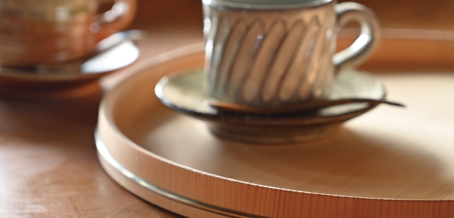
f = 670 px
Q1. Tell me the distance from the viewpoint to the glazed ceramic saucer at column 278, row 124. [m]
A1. It's 0.397 m away.

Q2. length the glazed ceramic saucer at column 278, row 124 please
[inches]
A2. It comes to about 5.6 in.

